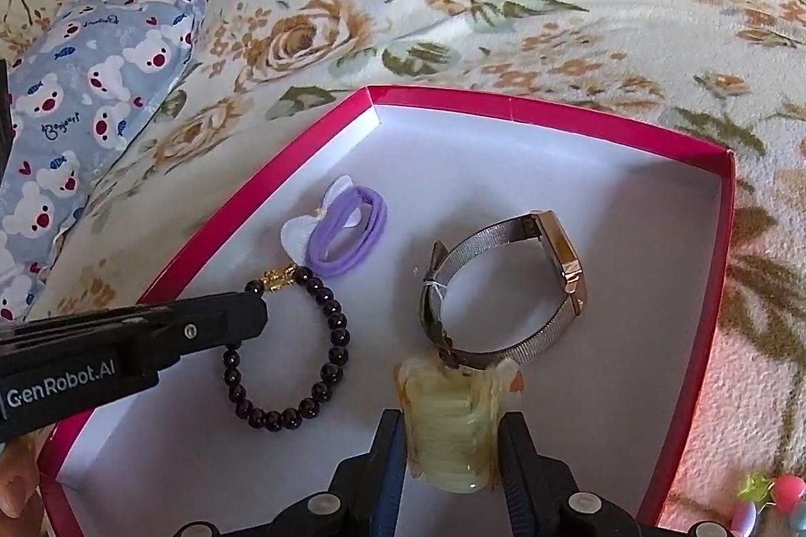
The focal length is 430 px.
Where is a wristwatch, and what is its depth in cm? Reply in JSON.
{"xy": [540, 225], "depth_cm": 14.8}
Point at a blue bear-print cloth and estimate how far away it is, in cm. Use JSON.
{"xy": [115, 81], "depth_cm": 38.6}
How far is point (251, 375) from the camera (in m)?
0.16
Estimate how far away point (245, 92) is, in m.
0.39
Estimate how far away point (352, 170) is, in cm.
22.7
